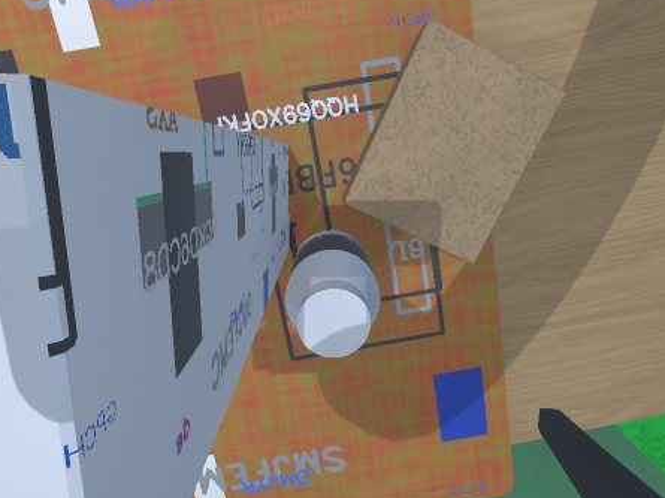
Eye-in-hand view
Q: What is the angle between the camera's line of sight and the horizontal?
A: 78 degrees
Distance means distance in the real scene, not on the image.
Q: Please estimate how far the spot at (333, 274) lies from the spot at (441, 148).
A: 9 cm
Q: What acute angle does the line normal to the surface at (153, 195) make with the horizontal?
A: 0 degrees
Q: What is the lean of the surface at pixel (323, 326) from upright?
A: 90 degrees
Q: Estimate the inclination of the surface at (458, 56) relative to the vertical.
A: 90 degrees
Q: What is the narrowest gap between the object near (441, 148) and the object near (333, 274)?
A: 2 cm
